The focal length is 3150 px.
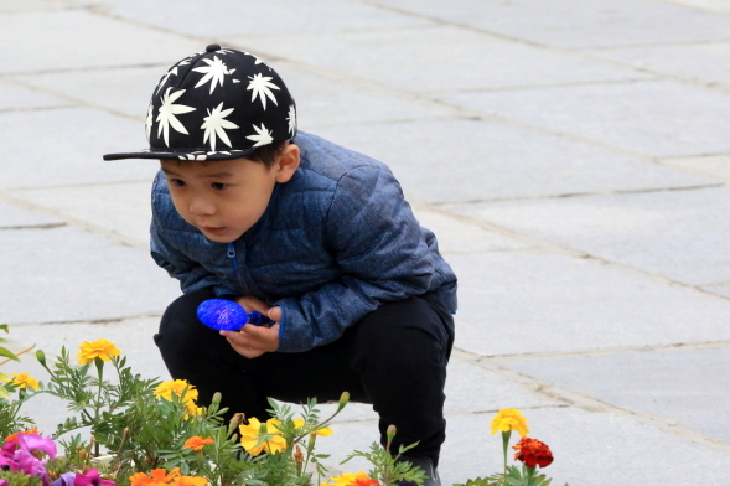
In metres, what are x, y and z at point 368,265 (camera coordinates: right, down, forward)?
(0.01, 0.05, 6.32)

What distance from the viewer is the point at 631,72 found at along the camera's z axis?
14.5 metres

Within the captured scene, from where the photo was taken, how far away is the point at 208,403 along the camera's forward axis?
265 inches

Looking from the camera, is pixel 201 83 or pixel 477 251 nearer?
pixel 201 83

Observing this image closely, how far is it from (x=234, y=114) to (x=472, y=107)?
25.0 ft

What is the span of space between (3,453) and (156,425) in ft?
2.01

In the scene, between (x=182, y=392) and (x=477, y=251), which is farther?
(x=477, y=251)

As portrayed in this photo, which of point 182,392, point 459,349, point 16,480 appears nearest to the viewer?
point 16,480

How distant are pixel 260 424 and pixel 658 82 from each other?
8.60 m

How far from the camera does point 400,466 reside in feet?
17.2

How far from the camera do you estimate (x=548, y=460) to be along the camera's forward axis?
485 cm

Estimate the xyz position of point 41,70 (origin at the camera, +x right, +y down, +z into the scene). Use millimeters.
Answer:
(-1522, -813, 14793)

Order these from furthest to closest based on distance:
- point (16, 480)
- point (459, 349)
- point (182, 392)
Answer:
point (459, 349) > point (182, 392) > point (16, 480)

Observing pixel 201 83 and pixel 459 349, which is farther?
pixel 459 349

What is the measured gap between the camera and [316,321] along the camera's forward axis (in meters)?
6.32

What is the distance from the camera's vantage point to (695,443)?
715cm

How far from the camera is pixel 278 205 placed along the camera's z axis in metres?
6.30

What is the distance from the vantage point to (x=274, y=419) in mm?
5703

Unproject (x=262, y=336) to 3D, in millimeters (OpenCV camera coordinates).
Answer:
(-205, 187, 6274)

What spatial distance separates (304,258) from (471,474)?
28.9 inches

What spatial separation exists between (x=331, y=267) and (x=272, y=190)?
11.4 inches

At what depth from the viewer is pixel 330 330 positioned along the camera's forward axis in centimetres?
632

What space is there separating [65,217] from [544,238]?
1668mm
